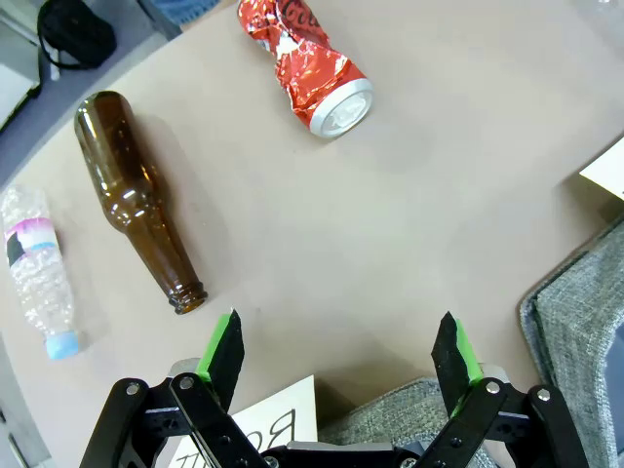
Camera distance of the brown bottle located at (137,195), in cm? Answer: 22.2 cm
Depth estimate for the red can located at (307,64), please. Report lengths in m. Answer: 0.207 m
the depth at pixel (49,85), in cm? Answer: 149.1 cm
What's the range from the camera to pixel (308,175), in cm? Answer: 24.7 cm
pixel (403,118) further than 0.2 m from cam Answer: Yes
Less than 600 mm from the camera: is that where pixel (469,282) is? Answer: Yes
